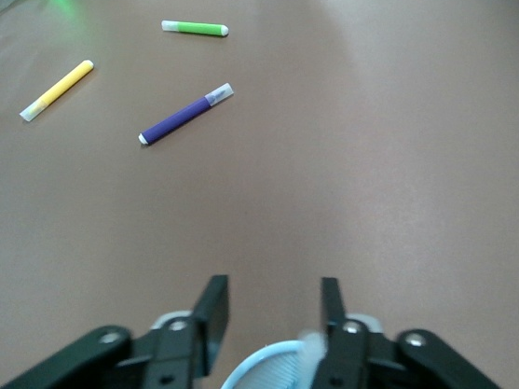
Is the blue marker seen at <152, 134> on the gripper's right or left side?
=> left
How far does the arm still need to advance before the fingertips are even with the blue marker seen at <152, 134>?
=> about 29.1 cm
